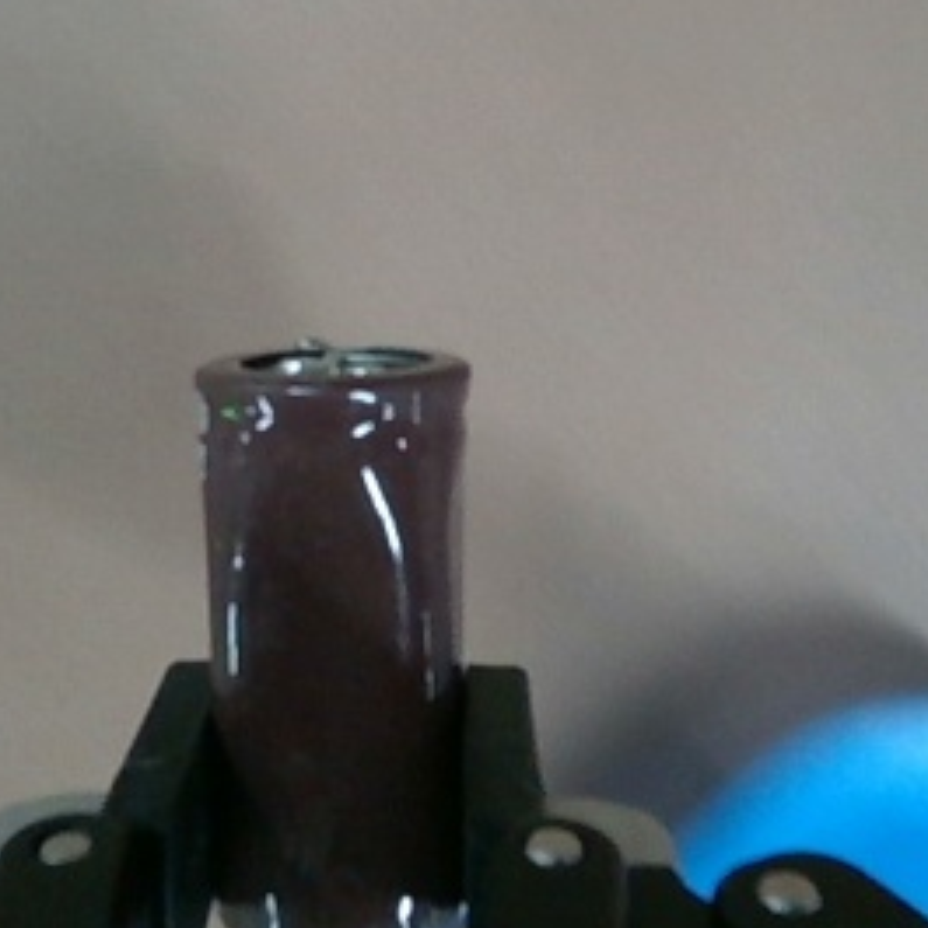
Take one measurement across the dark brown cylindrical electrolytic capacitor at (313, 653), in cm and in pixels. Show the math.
Physical span ≈ 2.6 cm
Endpoints: (211, 653), (456, 653)
Span in the image = 456 - 211 = 245 px
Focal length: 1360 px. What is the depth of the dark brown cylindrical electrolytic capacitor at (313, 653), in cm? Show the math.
Depth = focal length * physical span / span in the image = 1360 * 2.6 / 245 = 14.4 cm
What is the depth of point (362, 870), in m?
0.139
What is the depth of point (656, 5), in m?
0.225
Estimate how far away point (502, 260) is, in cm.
22.8
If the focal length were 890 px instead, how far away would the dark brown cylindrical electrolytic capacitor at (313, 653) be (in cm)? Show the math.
Depth = focal length * physical span / span in the image = 890 * 2.6 / 245 = 9.4 cm
